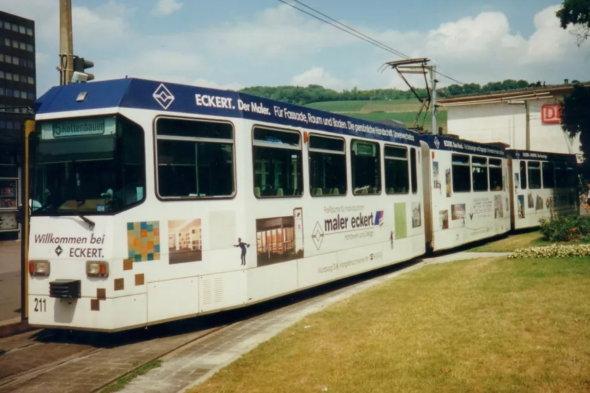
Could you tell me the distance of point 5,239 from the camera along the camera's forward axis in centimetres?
2563

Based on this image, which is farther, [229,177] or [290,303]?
[290,303]

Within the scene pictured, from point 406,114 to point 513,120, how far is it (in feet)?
39.0

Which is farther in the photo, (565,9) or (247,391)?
(565,9)

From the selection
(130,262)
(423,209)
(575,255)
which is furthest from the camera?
(423,209)

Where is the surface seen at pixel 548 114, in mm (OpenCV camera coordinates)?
(26222, -8521, 59312)

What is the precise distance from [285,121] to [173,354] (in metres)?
4.70

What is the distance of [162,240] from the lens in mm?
8194

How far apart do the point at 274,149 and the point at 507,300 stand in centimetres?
456

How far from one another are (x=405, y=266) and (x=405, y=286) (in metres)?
4.60

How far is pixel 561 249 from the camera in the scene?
1346cm

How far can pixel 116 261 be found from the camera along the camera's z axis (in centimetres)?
775

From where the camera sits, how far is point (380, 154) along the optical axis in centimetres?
1389

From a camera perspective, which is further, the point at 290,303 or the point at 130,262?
the point at 290,303

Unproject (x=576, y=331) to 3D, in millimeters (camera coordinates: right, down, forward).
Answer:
(3434, 1642, 6996)

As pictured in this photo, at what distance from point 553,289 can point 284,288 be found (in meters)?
4.51

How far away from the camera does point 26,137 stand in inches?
335

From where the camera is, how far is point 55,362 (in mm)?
7553

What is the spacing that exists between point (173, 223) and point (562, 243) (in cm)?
1229

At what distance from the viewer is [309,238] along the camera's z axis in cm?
1095

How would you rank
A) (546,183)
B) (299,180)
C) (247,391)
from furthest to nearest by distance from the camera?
(546,183) → (299,180) → (247,391)

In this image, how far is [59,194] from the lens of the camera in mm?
8220

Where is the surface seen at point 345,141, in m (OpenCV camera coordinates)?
(1.10, -1.18, 12.42)
